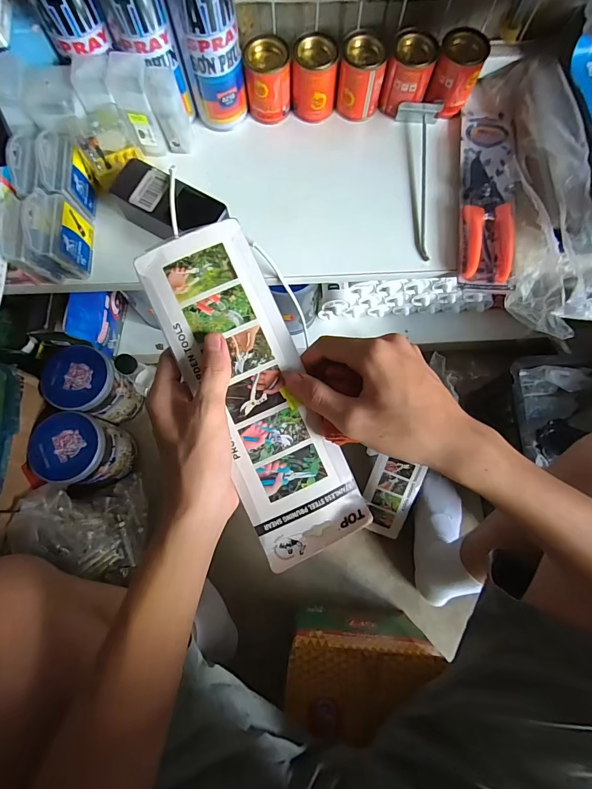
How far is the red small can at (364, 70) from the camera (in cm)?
45.7
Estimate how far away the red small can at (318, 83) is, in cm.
45.6
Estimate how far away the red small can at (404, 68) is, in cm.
45.6
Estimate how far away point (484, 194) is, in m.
0.442
